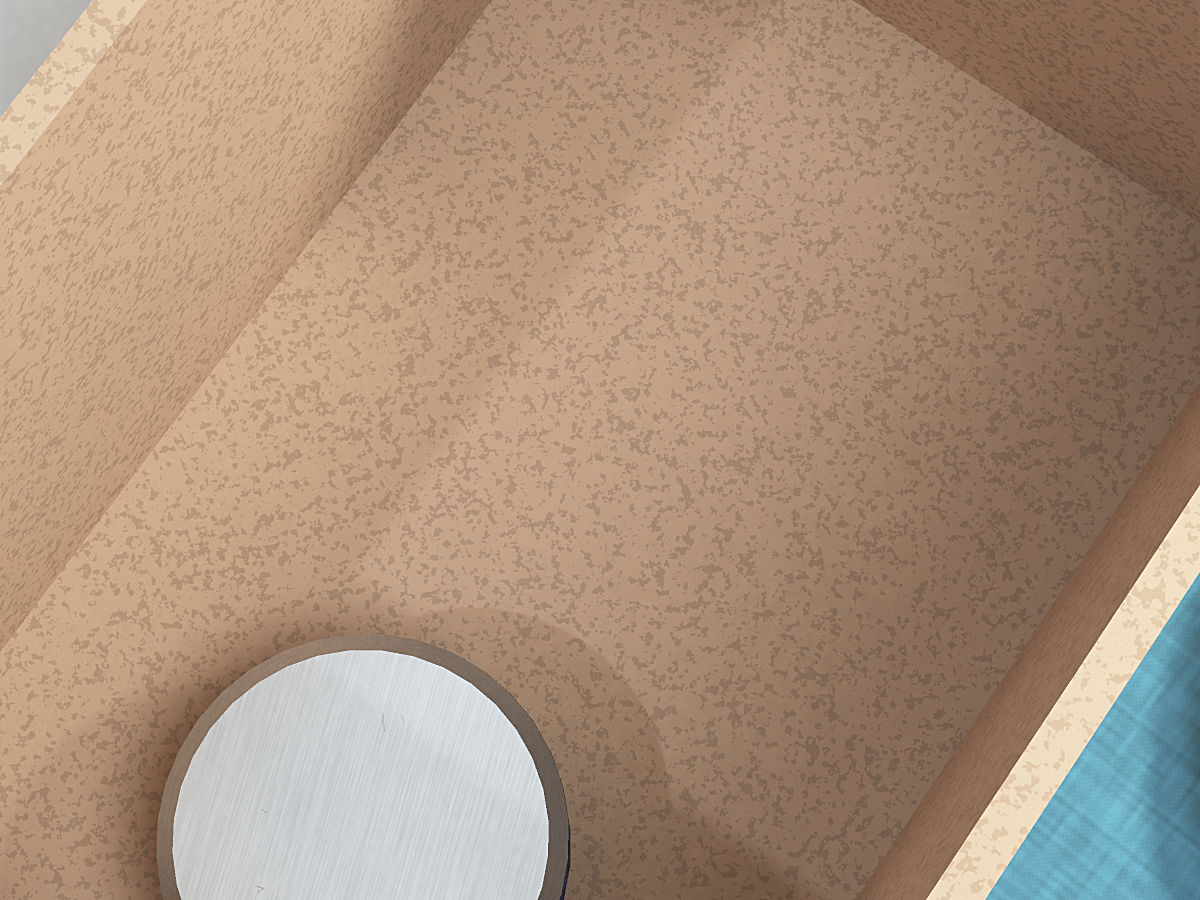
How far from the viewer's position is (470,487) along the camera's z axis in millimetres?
571

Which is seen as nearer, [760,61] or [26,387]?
[26,387]

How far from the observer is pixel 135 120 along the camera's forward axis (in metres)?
0.445

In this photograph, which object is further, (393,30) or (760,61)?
(760,61)

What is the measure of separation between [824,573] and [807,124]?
0.106 metres

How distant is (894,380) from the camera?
0.576 meters

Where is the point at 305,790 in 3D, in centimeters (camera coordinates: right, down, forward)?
(-6.0, 7.0, 52.1)

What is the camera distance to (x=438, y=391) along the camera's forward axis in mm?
575

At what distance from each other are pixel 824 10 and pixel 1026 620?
150mm

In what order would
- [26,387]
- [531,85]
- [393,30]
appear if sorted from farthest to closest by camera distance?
[531,85]
[393,30]
[26,387]

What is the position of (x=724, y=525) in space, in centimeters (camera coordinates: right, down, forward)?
(2.8, 1.7, 56.8)

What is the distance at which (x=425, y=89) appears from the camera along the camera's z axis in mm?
591

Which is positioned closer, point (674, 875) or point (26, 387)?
point (26, 387)

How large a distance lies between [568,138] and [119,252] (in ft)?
0.469

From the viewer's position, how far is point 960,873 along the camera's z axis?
0.386 metres

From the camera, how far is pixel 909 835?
0.518 metres

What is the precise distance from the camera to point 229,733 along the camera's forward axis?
1.718 ft

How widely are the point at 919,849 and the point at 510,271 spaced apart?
181 millimetres

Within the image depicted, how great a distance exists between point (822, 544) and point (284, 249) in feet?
0.451

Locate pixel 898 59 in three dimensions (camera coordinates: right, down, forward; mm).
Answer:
(70, -91, 593)

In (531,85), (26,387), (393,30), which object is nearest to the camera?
(26,387)

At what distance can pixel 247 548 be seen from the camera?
0.568m

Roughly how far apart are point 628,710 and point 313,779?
7.6 cm
